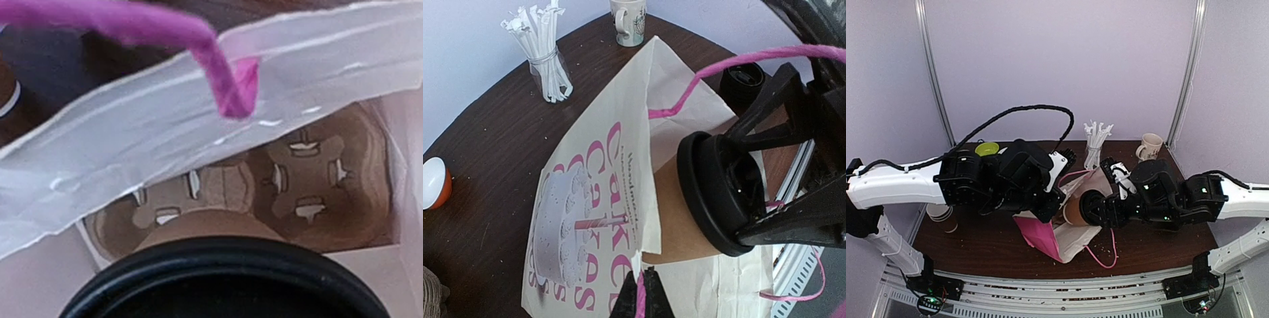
If you measured straight from pixel column 18, row 80 to pixel column 46, row 218 with a ruler, what would you get? Answer in a sentence. -> A string stretched from pixel column 18, row 80 to pixel column 46, row 218 would measure 479 millimeters.
If you measured straight from pixel column 92, row 61 to pixel column 302, row 254 with a ruler, what would you get? Answer in a sentence. -> A string stretched from pixel column 92, row 61 to pixel column 302, row 254 would measure 476 millimeters.
If you measured straight from pixel column 175, row 316 to pixel column 87, row 70 with a ruler, what would you get? Answer in a sentence. -> A string stretched from pixel column 175, row 316 to pixel column 87, row 70 would measure 472 millimeters.
camera to pixel column 18, row 80 distance pls
Answer in a sentence. -> Seen from the camera, pixel column 18, row 80 lies at a depth of 543 millimeters.
In this photo, does pixel column 175, row 316 lie less than 200 millimeters from the point the shot was taken from? Answer yes or no. -> Yes
Check which of pixel column 302, row 254 and pixel column 87, row 70 is farther from the camera. Answer in a sentence. -> Looking at pixel column 302, row 254 and pixel column 87, row 70, the one further back is pixel column 87, row 70.
